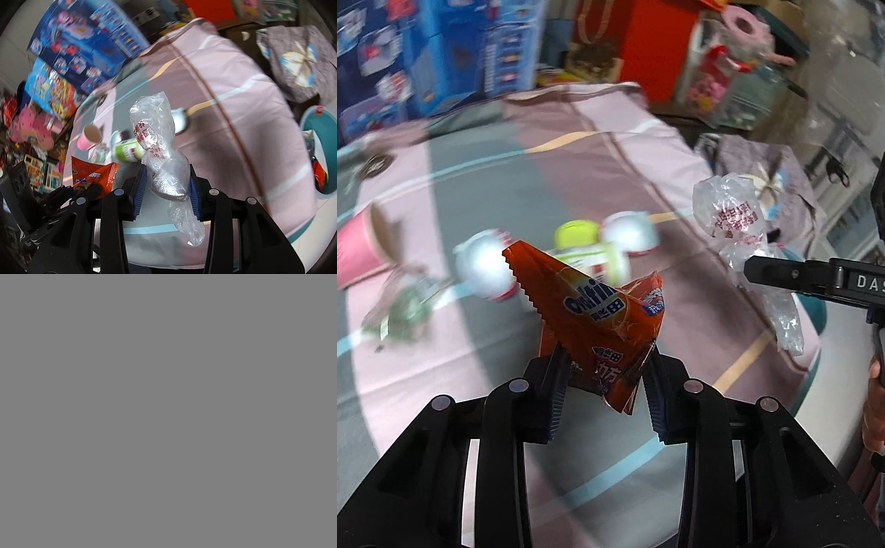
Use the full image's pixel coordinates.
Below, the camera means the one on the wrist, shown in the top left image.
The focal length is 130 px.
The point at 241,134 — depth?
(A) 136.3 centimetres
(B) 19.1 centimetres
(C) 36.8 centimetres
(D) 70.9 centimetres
B
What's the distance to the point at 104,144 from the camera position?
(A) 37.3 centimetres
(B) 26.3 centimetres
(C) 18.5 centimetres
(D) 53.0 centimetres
A
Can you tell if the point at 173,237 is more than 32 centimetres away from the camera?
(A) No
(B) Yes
A
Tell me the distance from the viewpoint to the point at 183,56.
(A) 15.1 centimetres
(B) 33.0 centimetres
B
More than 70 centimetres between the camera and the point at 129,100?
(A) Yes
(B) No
B
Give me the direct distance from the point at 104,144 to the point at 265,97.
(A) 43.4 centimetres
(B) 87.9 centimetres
A
